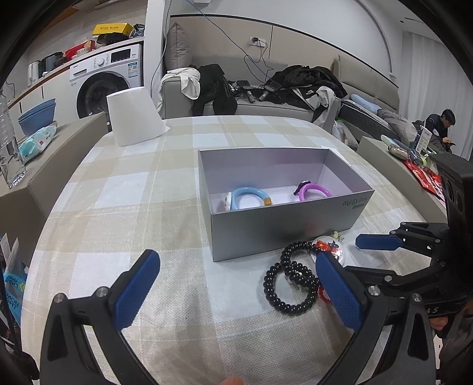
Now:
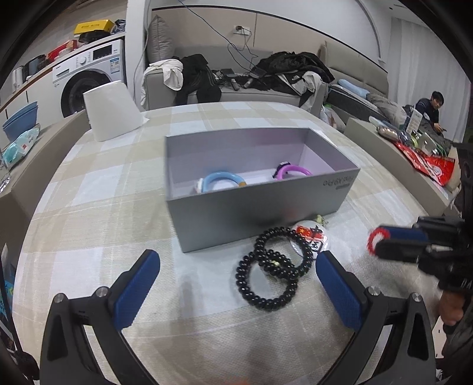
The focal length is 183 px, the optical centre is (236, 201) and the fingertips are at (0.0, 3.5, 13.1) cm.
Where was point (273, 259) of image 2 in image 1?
[297, 269]
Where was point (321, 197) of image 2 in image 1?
[338, 215]
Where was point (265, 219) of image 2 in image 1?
[289, 233]
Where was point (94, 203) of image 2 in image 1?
[119, 208]
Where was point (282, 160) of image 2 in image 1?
[303, 178]
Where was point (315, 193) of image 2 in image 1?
[334, 212]
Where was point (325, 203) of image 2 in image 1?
[341, 221]
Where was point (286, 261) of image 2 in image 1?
[307, 272]
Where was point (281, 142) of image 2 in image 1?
[303, 161]
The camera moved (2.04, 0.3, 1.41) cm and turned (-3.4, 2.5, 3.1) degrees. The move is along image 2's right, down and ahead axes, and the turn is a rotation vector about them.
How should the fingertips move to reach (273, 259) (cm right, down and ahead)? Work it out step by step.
Same point in image 1: (297, 269)
Lens distortion: too large to triangulate
Depth ≈ 14.5 cm
Right of the camera ≈ 3.1 cm
Down from the camera ≈ 4.8 cm
Offset = (right, down, depth) − fingertips = (3.1, 4.8, 14.5) − (0.0, 3.5, 13.1) = (3.1, 1.3, 1.4) cm
Is that point where the fingertips would close? maybe
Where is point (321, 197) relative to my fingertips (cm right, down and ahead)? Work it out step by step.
Same point in image 1: (338, 215)
Lens distortion: too large to triangulate
Depth ≈ 15.9 cm
Right of the camera ≈ 8.0 cm
Down from the camera ≈ -0.5 cm
Offset = (right, down, depth) − fingertips = (8.0, -0.5, 15.9) − (0.0, 3.5, 13.1) = (8.0, -4.0, 2.8) cm
Is that point where the fingertips would close? no
